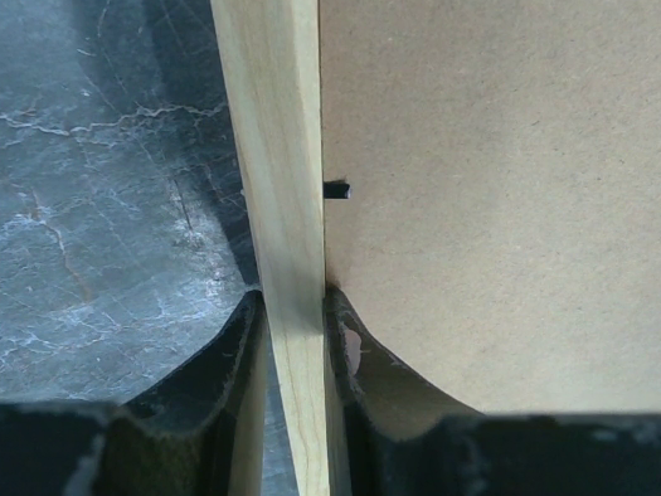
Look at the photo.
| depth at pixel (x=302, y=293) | 14 cm. |
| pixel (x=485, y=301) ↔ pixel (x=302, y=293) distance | 6 cm. |
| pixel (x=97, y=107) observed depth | 10 cm. |
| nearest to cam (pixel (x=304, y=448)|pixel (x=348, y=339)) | Pixel (x=348, y=339). |
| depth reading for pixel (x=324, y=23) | 9 cm. |
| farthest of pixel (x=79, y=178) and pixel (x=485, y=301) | Pixel (x=485, y=301). |
